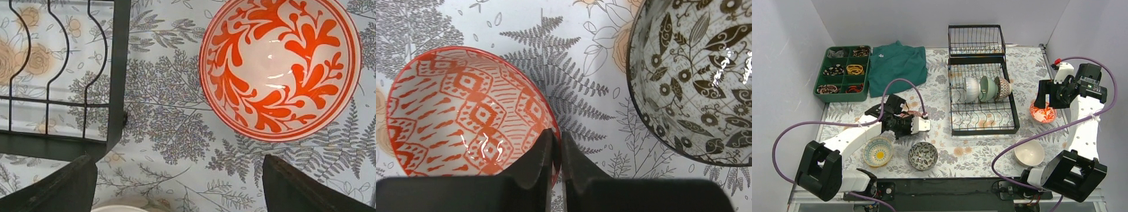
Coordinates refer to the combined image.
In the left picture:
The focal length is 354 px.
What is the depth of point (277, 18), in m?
0.281
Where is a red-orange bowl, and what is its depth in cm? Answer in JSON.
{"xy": [280, 60], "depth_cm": 29.5}
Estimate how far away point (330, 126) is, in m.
0.316
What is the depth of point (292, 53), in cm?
29.2
